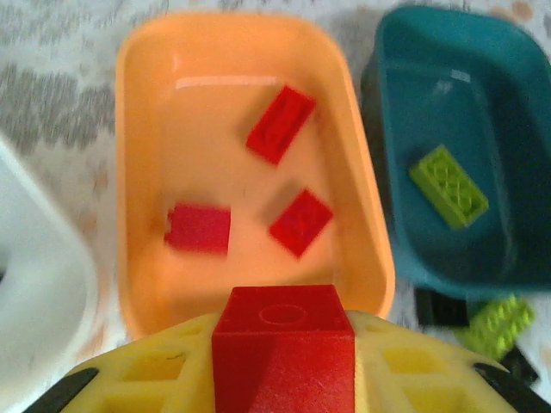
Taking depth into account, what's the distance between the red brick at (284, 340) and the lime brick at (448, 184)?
Roughly 26.7 cm
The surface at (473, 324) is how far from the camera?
Roughly 25.9 cm
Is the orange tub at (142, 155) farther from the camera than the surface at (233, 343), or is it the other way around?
The orange tub at (142, 155)
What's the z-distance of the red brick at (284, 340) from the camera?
Roughly 7.3 cm
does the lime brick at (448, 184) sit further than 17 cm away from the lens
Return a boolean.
True
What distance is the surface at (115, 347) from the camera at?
Roughly 22.9 cm
